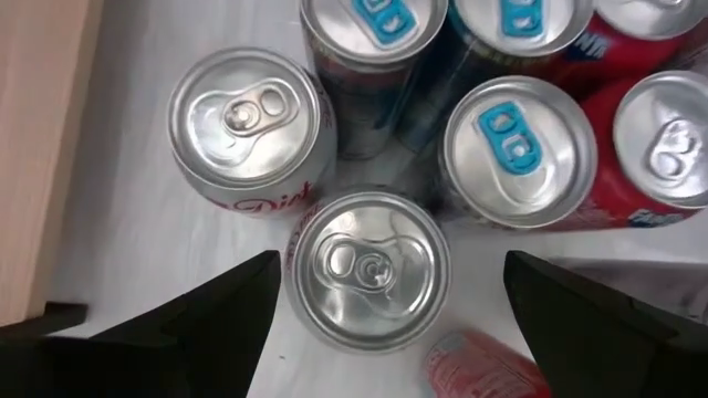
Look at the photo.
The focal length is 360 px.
Along the viewing direction, how far away is the spot at pixel <574, 330>?
[a] 36.7 centimeters
[b] 7.6 centimeters
[c] 16.7 centimeters
[d] 3.5 centimeters
=> b
Where along the depth axis is the spot at pixel <361, 46>, counting from the camera?
[a] 12.6 centimeters
[b] 5.8 centimeters
[c] 27.3 centimeters
[d] 59.4 centimeters
=> a
How far into the scene is the spot at pixel <168, 19>, counting from the camera?
[a] 26.0 centimeters
[b] 129.2 centimeters
[c] 75.7 centimeters
[d] 44.4 centimeters
=> a
distance from camera to the spot at pixel <257, 52>?
[a] 13.2 centimeters
[b] 26.8 centimeters
=> a
Verify: the spot at pixel <556, 92> has smaller depth from the camera than the spot at pixel <621, 240>.
[a] Yes
[b] No
=> a
how far away is the spot at pixel <105, 301> from the camera in this shot
[a] 41.6 centimeters
[b] 13.1 centimeters
[c] 23.4 centimeters
=> c
Tell me the distance between the spot at pixel <168, 19> and the spot at pixel <621, 240>.
[a] 37.1 centimeters
[b] 24.0 centimeters
=> a
